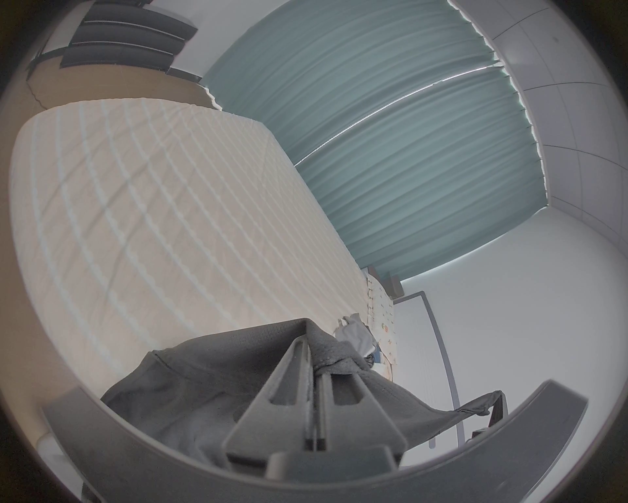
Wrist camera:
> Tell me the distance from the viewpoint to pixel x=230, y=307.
14.8 inches
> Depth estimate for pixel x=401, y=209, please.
59.7 inches
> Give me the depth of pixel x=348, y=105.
46.6 inches
